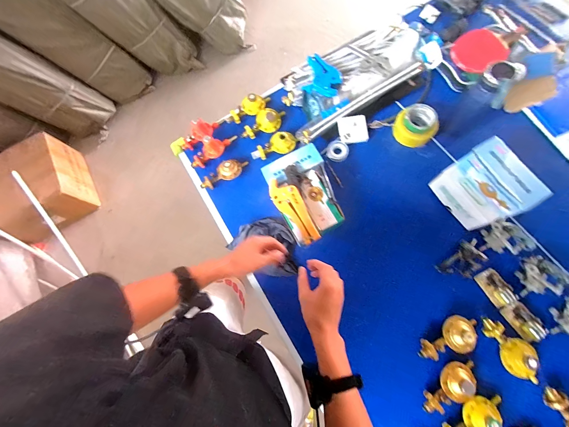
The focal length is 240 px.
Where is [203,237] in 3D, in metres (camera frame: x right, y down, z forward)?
(-0.556, 0.165, 1.676)

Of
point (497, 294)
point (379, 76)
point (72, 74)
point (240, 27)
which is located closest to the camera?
point (497, 294)

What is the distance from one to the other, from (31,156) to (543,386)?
231.4 centimetres

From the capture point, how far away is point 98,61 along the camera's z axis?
1437 millimetres

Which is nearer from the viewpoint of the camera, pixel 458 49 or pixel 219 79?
pixel 458 49

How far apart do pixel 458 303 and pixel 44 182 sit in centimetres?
202.4

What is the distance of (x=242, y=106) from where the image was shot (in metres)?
0.856

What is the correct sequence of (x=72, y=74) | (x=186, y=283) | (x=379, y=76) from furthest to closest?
(x=72, y=74)
(x=379, y=76)
(x=186, y=283)

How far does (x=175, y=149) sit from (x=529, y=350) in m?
1.133

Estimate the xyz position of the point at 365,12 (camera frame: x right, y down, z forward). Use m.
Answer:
(0.597, -1.478, 1.801)

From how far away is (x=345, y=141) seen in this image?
80.3 cm

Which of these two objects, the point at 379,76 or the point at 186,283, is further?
the point at 379,76

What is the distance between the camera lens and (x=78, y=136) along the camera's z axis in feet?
5.266

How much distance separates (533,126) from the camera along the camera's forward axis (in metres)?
0.768

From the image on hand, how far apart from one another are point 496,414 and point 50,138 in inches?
88.01

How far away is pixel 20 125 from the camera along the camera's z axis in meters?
1.466

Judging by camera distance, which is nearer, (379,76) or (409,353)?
(409,353)

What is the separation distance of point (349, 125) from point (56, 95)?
1698 millimetres

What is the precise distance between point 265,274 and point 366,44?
0.874 meters

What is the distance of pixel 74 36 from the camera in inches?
50.34

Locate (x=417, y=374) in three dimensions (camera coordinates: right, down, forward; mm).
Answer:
(334, 405, 615)

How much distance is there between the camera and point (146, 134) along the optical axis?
63.46 inches

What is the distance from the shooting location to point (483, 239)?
2.231ft
